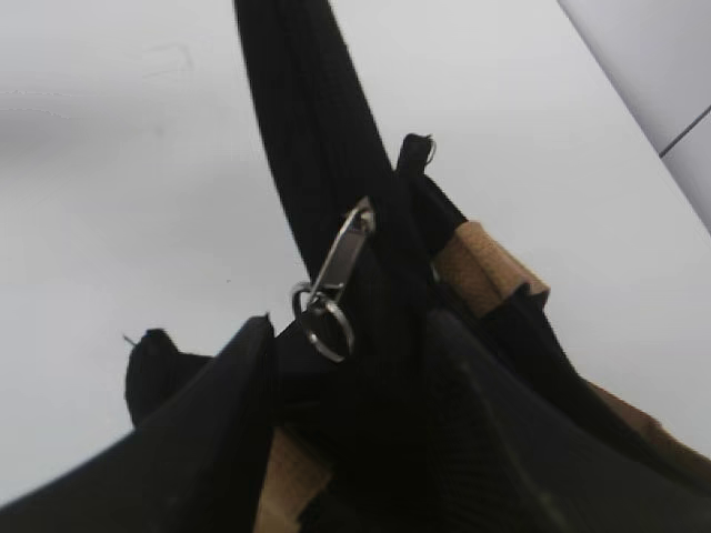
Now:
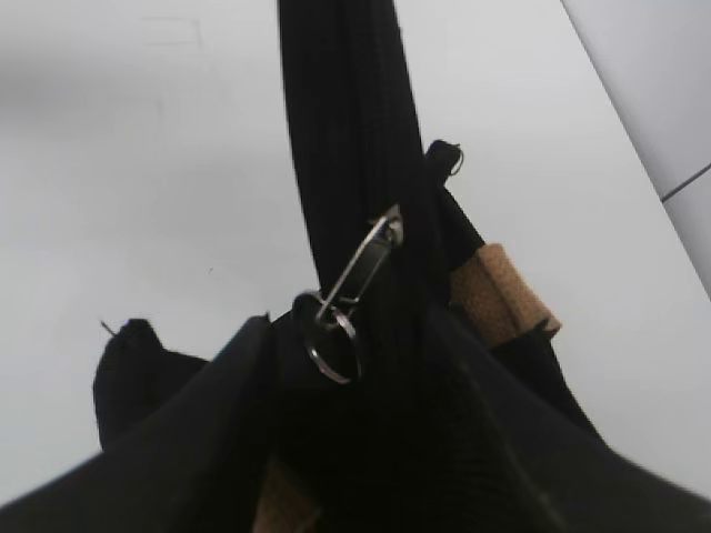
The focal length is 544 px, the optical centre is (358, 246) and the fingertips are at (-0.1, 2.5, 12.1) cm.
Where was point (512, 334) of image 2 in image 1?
[496, 302]
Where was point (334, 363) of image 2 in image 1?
[330, 344]
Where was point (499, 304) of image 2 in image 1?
[482, 276]
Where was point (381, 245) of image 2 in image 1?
[356, 235]
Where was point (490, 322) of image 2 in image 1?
[477, 294]
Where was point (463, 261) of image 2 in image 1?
[447, 240]
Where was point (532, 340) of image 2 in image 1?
[518, 309]
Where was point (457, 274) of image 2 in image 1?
[443, 254]
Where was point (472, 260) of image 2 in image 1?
[454, 238]
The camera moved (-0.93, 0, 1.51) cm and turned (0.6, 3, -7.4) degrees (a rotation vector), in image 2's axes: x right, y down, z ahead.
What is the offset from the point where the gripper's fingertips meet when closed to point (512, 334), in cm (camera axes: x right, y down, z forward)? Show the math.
Match in image 1: (496, 302)
Lens distortion: small
With the camera's turn undone = (496, 302) rotated by (-0.6, -3, 7.4) degrees = (458, 322)
Disparity in x = 458 - 512 = -54 px
Pixels from centre = 458 - 358 = 100 px
Depth = (focal length * move right - pixels from centre * move ahead) / disparity = (544 * (-0.93) - 100 * 1.51) / (-54) = (-505.92 - 151) / (-54) = -656.92 / (-54) = 12.2 cm
Right of the camera = (x - centre x) * depth / focal length = (512 - 358) * 12.2 / 544 = 3.5 cm
Down from the camera = (y - centre y) * depth / focal length = (334 - 246) * 12.2 / 544 = 2.0 cm
Offset = (right, down, depth) - fingertips = (3.5, 2.0, 12.2) - (-0.1, 2.5, 12.1) = (3.6, -0.5, 0.1) cm
Between the fingers? maybe
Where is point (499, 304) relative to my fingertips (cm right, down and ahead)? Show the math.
Match in image 1: (482, 276)
Lens distortion: small
With the camera's turn undone = (482, 276) rotated by (-0.6, -3, 7.4) degrees = (447, 295)
Disparity in x = 447 - 499 = -52 px
Pixels from centre = 447 - 358 = 89 px
Depth = (focal length * move right - pixels from centre * move ahead) / disparity = (544 * (-0.93) - 89 * 1.51) / (-52) = (-505.92 - 134.39) / (-52) = -640.31 / (-52) = 12.3 cm
Right of the camera = (x - centre x) * depth / focal length = (499 - 358) * 12.3 / 544 = 3.2 cm
Down from the camera = (y - centre y) * depth / focal length = (304 - 246) * 12.3 / 544 = 1.3 cm
Offset = (right, down, depth) - fingertips = (3.2, 1.3, 12.3) - (-0.1, 2.5, 12.1) = (3.3, -1.2, 0.2) cm
Between the fingers? maybe
